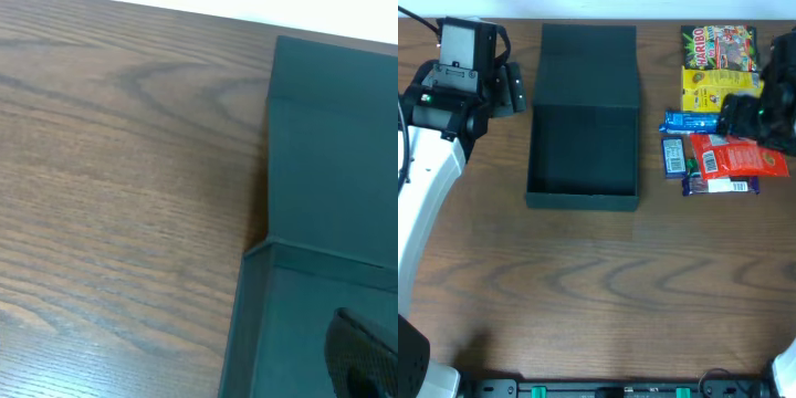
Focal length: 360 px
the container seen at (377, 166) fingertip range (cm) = 29.0
